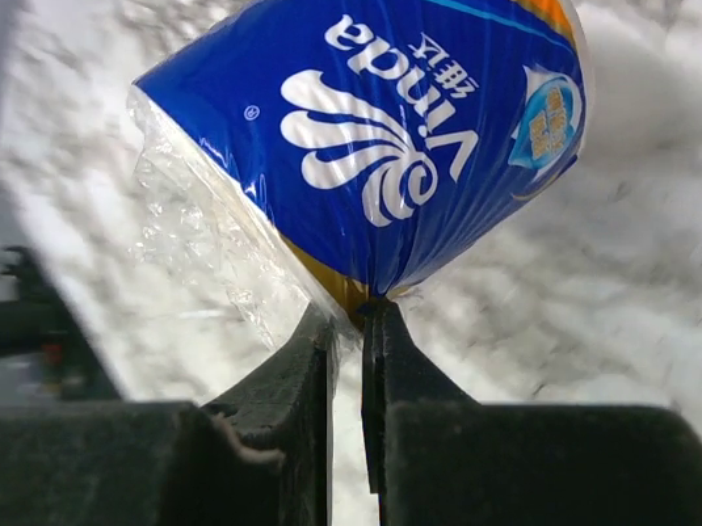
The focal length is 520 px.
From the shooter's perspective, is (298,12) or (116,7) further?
(116,7)

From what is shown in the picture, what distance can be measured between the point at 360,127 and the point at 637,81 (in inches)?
6.40

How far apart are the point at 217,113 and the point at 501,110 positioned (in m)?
0.069

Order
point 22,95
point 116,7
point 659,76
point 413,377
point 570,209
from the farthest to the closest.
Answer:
point 22,95 → point 116,7 → point 570,209 → point 659,76 → point 413,377

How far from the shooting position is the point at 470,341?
27.7 centimetres

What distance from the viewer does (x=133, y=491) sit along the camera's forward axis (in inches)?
1.26

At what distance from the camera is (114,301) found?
51.4 cm

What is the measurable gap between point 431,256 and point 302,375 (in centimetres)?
5.4

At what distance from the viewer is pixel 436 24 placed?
0.121 metres

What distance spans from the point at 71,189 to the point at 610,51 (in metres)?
0.523

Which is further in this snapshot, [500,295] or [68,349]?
[68,349]

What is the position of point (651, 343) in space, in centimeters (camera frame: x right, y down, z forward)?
(13.3, 3.5, 22.1)

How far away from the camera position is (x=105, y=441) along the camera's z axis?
1.33 inches

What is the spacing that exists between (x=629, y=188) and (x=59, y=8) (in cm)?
56.6

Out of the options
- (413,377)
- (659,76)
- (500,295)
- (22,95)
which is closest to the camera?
(413,377)

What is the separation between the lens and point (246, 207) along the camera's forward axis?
0.114 metres

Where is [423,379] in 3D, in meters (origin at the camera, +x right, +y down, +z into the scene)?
(0.012, 0.020, 0.087)

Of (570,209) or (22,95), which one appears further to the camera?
(22,95)

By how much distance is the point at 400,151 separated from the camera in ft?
0.385

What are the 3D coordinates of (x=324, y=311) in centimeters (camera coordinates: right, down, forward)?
(-0.6, 1.1, 12.4)

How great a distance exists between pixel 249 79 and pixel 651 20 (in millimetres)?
185

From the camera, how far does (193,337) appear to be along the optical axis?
43.8 cm

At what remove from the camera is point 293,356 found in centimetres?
10.0
